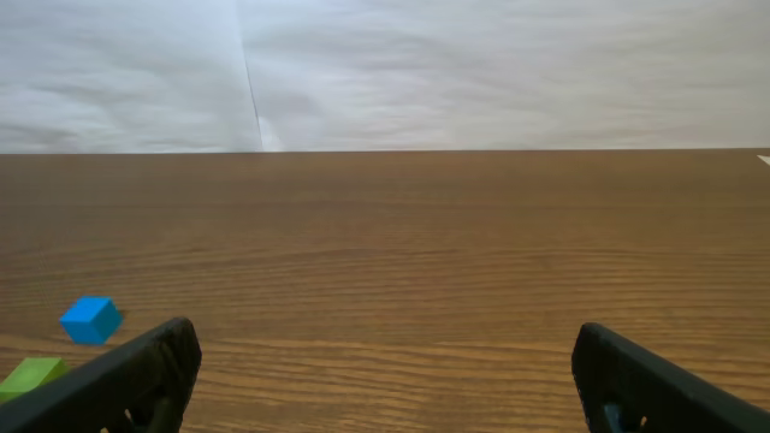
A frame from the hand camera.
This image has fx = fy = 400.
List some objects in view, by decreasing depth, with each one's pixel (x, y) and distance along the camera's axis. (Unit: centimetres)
1. blue cube: [90, 320], 30.8 cm
2. green cube: [31, 373], 26.4 cm

